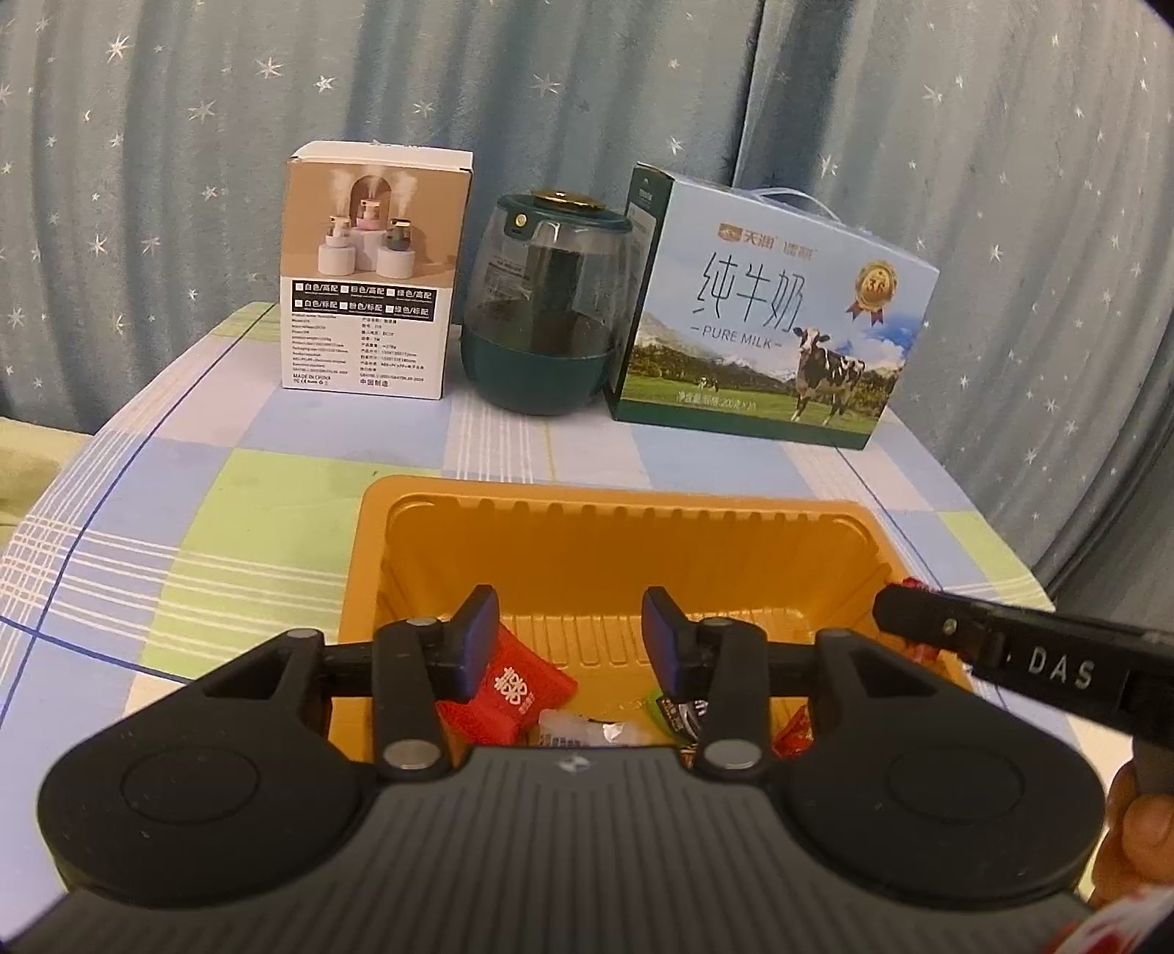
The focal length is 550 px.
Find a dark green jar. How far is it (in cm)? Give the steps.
Pixel: (548, 293)
Opposite edges: (470, 286), (624, 320)
Size in the image = √((624 - 470)² + (320 - 286)²) = 158 px
Real size ≈ 12.1 cm
Depth = focal length × real size / size in the image = 550 × 12.1 / 158 = 42.1 cm
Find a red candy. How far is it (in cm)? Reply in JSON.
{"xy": [519, 684], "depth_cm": 21.1}
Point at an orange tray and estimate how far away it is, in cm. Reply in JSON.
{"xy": [569, 558], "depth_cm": 26.1}
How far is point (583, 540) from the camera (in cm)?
25.8
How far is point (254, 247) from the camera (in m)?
0.535
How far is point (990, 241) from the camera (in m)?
0.566
